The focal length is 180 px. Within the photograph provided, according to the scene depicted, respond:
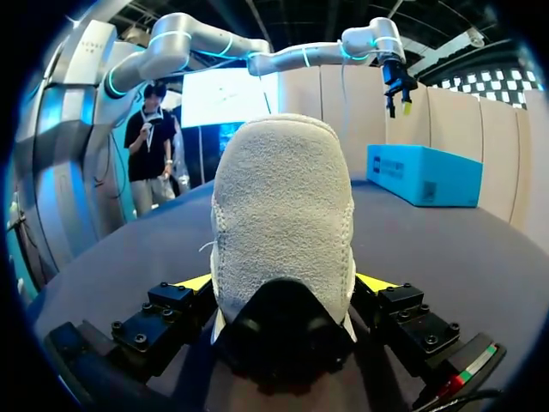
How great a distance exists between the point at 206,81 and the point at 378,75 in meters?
1.795

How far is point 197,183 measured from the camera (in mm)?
2045

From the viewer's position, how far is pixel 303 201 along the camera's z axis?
0.225ft

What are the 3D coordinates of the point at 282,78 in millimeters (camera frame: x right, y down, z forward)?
(-46, -1507, 1651)

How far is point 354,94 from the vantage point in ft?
4.874

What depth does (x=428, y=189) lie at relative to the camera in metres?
0.326

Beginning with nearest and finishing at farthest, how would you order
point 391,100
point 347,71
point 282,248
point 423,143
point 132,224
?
1. point 282,248
2. point 132,224
3. point 391,100
4. point 347,71
5. point 423,143

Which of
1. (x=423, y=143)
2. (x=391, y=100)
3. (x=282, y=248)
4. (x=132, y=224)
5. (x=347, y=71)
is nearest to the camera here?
(x=282, y=248)

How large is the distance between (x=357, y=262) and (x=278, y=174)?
153 millimetres

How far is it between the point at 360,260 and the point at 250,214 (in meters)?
0.158

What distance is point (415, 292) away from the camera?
62 mm

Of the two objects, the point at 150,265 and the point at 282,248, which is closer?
the point at 282,248

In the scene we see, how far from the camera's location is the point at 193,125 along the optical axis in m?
1.499

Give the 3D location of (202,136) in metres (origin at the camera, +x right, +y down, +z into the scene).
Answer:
(-0.907, -0.814, 1.686)

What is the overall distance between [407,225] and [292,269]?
28.2 centimetres

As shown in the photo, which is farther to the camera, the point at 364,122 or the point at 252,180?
the point at 364,122

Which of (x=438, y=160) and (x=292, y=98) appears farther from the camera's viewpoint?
(x=292, y=98)

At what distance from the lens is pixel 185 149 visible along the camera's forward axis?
201.0 cm

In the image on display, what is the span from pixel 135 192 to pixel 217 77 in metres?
1.374

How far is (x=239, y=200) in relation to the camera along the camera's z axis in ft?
0.228

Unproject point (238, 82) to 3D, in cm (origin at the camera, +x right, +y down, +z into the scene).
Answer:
(-50.5, -133.2, 148.0)

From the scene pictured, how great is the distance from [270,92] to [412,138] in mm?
1626

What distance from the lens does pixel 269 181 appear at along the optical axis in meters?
0.068
